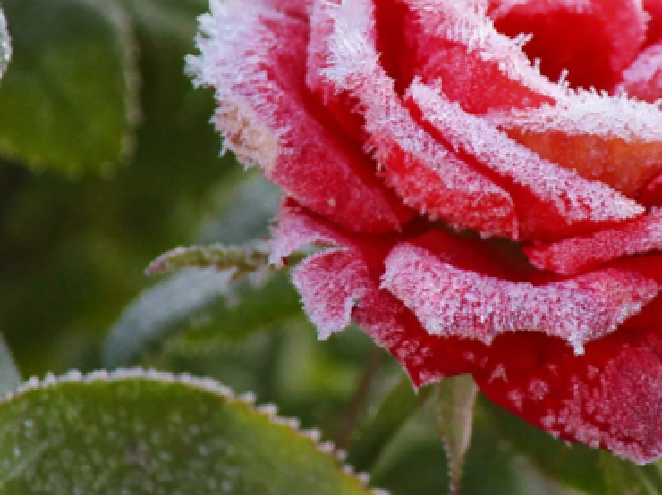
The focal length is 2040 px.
Measure the straight-line distance from the pink petal near x=516, y=301 to pixel x=25, y=134. Round it. -> Measured point to point, the pink petal near x=516, y=301 and pixel x=25, y=134 are 4 inches apart.
Estimate depth: the pink petal near x=516, y=301. Round it. -> The photo places the pink petal near x=516, y=301 at a depth of 8 inches.
what is distance of pixel x=385, y=109 to the camera
Round it. -> The camera sees pixel x=385, y=109 at a depth of 8 inches.
which of pixel x=559, y=158 and pixel x=25, y=134 does the camera see from farther away -> In this photo, of pixel x=559, y=158 and pixel x=25, y=134, the more distant one is pixel x=25, y=134.
In this picture, how far from the camera is pixel x=553, y=293? Round it. -> From the lens, pixel x=553, y=293 is about 8 inches away.
